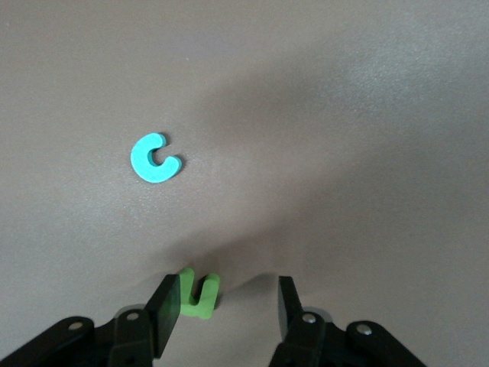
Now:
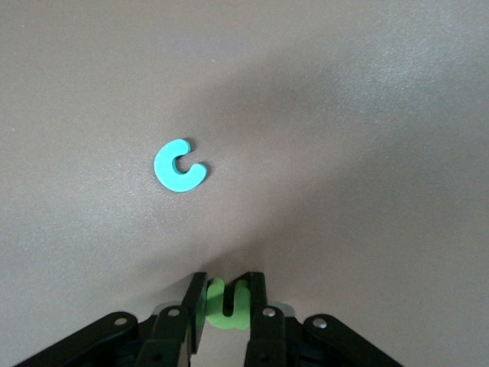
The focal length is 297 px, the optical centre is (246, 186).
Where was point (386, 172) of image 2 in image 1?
[353, 166]
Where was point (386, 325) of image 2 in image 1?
[353, 313]
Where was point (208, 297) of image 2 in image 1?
[182, 283]
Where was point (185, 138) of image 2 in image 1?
[160, 132]
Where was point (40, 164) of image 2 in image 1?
[24, 155]
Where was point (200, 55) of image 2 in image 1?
[175, 53]
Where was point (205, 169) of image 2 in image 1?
[179, 161]
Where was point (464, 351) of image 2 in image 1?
[427, 338]
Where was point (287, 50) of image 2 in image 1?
[258, 49]
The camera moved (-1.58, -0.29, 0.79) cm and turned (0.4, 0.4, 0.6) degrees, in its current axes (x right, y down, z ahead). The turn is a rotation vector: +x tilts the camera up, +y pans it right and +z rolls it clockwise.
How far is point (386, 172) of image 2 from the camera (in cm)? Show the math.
In image 1: (353, 166)
Lens distortion: small
With the camera's turn undone = (353, 166) rotated by (-0.4, -0.4, -0.6) degrees = (350, 167)
Shift in x = 350 − 386 = -36 px
Pixels from centre = 350 − 246 = 104 px
Depth = (focal length × move right − pixels from centre × move ahead) / shift = (297 × (-1.58) − 104 × 0.79) / (-36) = (-469.26 − 82.16) / (-36) = -551.42 / (-36) = 15.3 cm
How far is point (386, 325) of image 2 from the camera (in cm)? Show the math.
In image 1: (353, 313)
Lens distortion: small
With the camera's turn undone = (353, 313) rotated by (-0.4, -0.4, -0.6) degrees = (352, 314)
Shift in x = 352 − 386 = -34 px
Pixels from centre = 352 − 246 = 106 px
Depth = (focal length × move right − pixels from centre × move ahead) / shift = (297 × (-1.58) − 106 × 0.79) / (-34) = (-469.26 − 83.74) / (-34) = -553 / (-34) = 16.3 cm
